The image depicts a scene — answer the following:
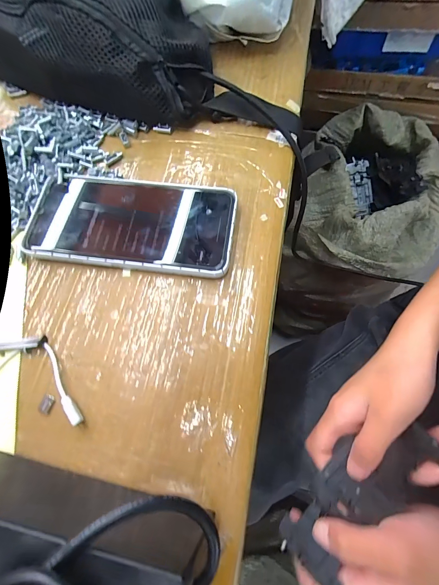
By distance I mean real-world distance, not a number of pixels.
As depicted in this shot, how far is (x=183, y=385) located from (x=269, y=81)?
31.2cm

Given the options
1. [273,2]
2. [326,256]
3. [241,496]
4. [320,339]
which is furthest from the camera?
[326,256]

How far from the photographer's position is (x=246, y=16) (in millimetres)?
268

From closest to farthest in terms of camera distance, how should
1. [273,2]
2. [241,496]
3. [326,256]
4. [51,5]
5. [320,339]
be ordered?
[241,496] → [51,5] → [273,2] → [320,339] → [326,256]

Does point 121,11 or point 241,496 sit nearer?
point 241,496

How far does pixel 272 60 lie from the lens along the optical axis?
0.986 ft

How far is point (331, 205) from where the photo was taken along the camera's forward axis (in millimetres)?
606

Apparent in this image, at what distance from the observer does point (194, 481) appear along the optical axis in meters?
0.17

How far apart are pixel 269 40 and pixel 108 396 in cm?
37.8

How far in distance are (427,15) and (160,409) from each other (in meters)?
0.87

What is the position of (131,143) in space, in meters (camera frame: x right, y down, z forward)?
(-0.085, -0.144, 0.268)

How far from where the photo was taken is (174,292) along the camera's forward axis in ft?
0.70

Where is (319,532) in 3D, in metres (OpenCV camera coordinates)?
(0.068, 0.164, 0.190)

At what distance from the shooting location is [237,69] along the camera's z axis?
0.30 metres

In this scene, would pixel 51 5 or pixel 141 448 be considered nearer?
pixel 141 448

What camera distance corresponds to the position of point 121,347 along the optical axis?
0.20 metres

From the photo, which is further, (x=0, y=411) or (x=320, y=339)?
(x=320, y=339)

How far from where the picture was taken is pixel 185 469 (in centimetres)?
17.2

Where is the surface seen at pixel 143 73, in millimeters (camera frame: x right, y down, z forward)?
(-64, -185, 235)

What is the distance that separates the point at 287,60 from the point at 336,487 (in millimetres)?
410

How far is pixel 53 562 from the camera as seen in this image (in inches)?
4.25

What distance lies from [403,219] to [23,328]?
0.56 meters

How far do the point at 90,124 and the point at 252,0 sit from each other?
18.9 cm
